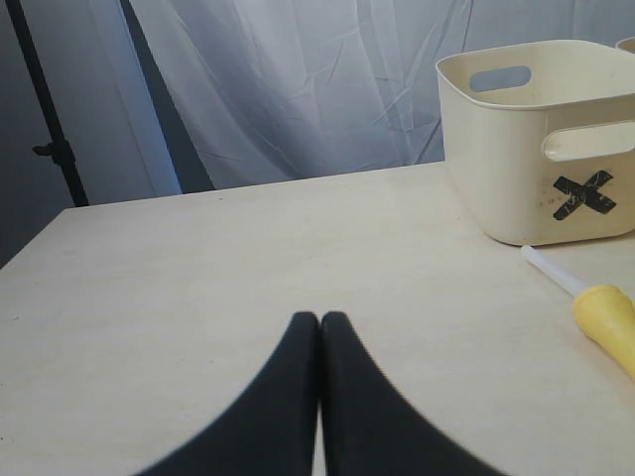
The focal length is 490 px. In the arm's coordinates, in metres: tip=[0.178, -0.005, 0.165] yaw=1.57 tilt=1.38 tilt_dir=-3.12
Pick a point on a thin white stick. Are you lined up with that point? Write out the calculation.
Thin white stick: pixel (570, 283)
Going straight down, the gripper lands: below the picture
Error right in the picture ≈ 0.188 m
Error up in the picture ≈ 0.239 m
Picture right, in the arm's axes = (cos(yaw), sin(yaw)) = (cos(1.57), sin(1.57)) = (0.001, 1.000)
Picture up, in the arm's axes = (-sin(yaw), cos(yaw)) = (-1.000, 0.001)
Move = error right * picture right + error up * picture up = 0.188 * (0.001, 1.000) + 0.239 * (-1.000, 0.001) = (-0.239, 0.188) m
Goal = tip + move = (0.178, -0.005) + (-0.239, 0.188) = (-0.061, 0.183) m
Distance to move = sqrt((-0.239)^2 + 0.188^2) = 0.304 m
Lined up (within 0.02 m)? 0.304 >= 0.02, so no
